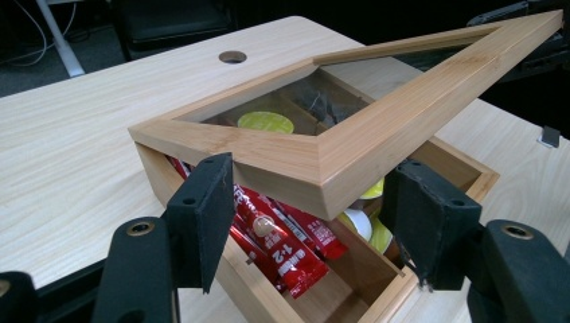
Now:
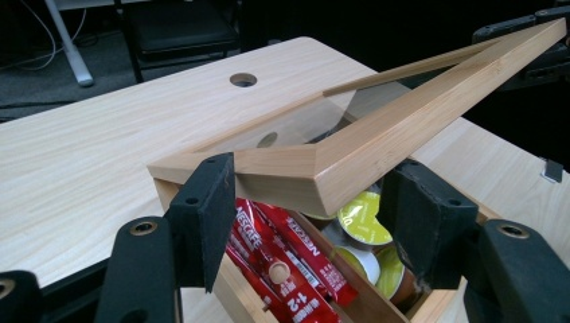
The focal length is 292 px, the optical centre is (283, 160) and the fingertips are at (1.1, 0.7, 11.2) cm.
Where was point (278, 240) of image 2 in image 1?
[264, 197]
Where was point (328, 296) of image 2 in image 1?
[316, 250]
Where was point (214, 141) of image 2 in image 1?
[201, 106]
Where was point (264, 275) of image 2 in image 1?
[248, 230]
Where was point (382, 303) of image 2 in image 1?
[374, 257]
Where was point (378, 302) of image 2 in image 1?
[370, 256]
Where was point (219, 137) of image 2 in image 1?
[206, 102]
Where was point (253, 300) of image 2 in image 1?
[236, 254]
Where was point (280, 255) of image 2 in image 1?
[265, 209]
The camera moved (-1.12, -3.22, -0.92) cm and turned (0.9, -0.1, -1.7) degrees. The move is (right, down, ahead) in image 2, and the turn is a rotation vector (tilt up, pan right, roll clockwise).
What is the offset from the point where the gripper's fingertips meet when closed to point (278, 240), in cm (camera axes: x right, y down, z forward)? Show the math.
Same point in image 1: (264, 197)
Lens distortion: small
With the camera's turn undone = (264, 197) rotated by (-0.9, 0.1, 1.7) degrees = (263, 201)
Shift in y = 201 - 240 = -39 px
Pixels from centre = 201 - 160 = 41 px
Depth = (focal length * move down - pixels from centre * move ahead) / shift = (292 * (-3.22) - 41 * (-0.92)) / (-39) = (-940.24 - (-37.72)) / (-39) = -902.52 / (-39) = 23.1 cm
Right of the camera = (x - centre x) * depth / focal length = (278 - 283) * 23.1 / 292 = -0.4 cm
Down from the camera = (y - centre y) * depth / focal length = (240 - 160) * 23.1 / 292 = 6.3 cm
Offset = (right, down, depth) - fingertips = (-0.4, 6.3, 23.1) - (1.1, 0.7, 11.2) = (-1.5, 5.6, 11.9) cm
Between the fingers? no
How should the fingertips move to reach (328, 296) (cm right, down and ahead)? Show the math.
Same point in image 1: (316, 250)
Lens distortion: small
With the camera's turn undone = (316, 250) rotated by (-0.9, 0.1, 1.7) degrees = (314, 256)
Shift in y = 256 - 296 = -40 px
Pixels from centre = 256 - 160 = 96 px
Depth = (focal length * move down - pixels from centre * move ahead) / shift = (292 * (-3.22) - 96 * (-0.92)) / (-40) = (-940.24 - (-88.32)) / (-40) = -851.92 / (-40) = 21.3 cm
Right of the camera = (x - centre x) * depth / focal length = (328 - 283) * 21.3 / 292 = 3.3 cm
Down from the camera = (y - centre y) * depth / focal length = (296 - 160) * 21.3 / 292 = 9.9 cm
Offset = (right, down, depth) - fingertips = (3.3, 9.9, 21.3) - (1.1, 0.7, 11.2) = (2.2, 9.2, 10.1) cm
Between the fingers? no
